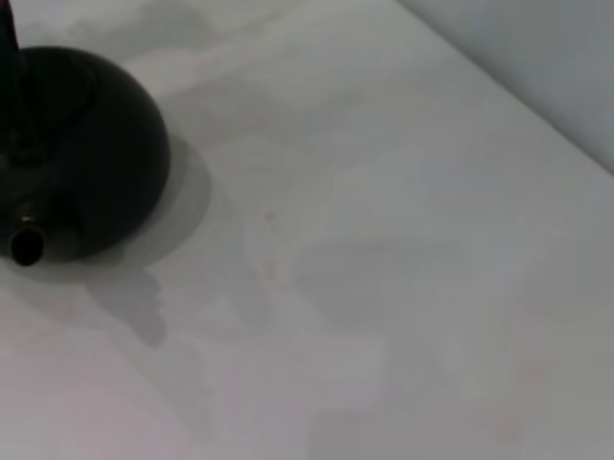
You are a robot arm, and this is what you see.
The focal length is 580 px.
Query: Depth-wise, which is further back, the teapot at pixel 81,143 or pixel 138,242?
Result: pixel 138,242
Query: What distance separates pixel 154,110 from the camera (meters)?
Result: 0.348 meters
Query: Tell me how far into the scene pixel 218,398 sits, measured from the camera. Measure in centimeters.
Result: 28.9 centimeters
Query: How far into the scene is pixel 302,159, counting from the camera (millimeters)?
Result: 392 millimeters
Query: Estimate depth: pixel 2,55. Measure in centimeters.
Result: 25.4 centimeters
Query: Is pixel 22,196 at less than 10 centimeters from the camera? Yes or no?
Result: no
